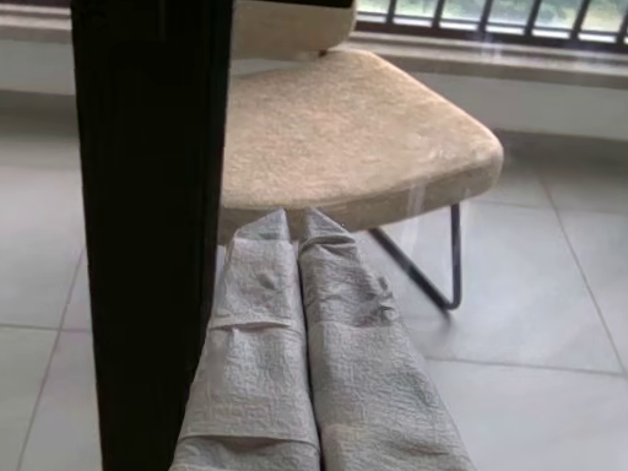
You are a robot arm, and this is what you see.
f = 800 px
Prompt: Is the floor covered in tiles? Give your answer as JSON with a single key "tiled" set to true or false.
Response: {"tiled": true}

Prompt: I'd like to know which is nearer the camera: the spot at pixel <534, 32> or the beige chair at <353, 128>.
Response: beige chair at <353, 128>

Prompt: At what distance from the camera does the spot at pixel <418, 157> appear in cm? Leave out the unit.
Response: 151

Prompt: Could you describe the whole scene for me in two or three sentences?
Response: A beige upholstered chair with thin dark metal legs stands on a pale tiled floor, near a low ledge with dark railings and some greenery beyond. A dark vertical post or frame fills part of the left side. Two gripper fingers wrapped in wrinkled grey material reach in from the bottom.

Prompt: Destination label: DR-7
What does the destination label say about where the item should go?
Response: The label says the item should go to DR-7.

Prompt: Any idea how far the beige chair at <353, 128> is from the point at <145, 202> in cm? Leave out the unit.
Response: 109

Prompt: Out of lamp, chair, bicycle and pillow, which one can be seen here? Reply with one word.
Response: Chair

